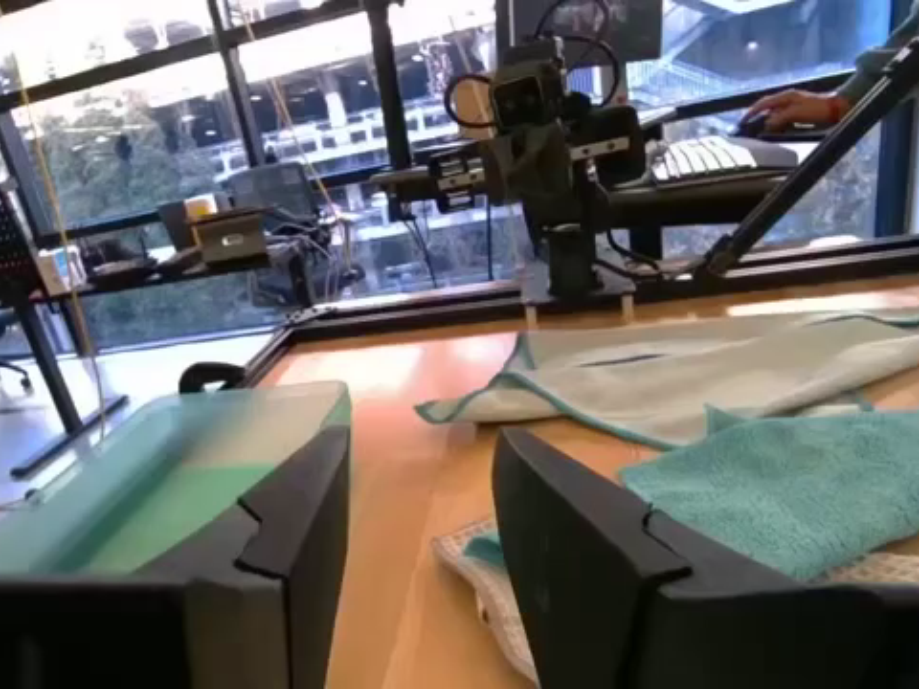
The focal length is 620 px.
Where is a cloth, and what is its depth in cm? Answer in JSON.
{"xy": [627, 379], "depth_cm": 51.4}
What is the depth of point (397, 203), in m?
0.62
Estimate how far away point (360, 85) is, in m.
2.44
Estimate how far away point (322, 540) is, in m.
0.07
